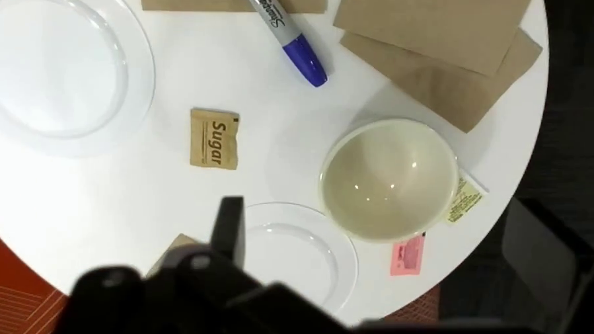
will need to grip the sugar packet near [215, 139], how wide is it 4.6cm
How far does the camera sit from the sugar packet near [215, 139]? 49.3cm
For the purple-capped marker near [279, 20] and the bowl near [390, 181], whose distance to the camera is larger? the bowl
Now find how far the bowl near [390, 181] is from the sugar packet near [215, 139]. 19.0cm
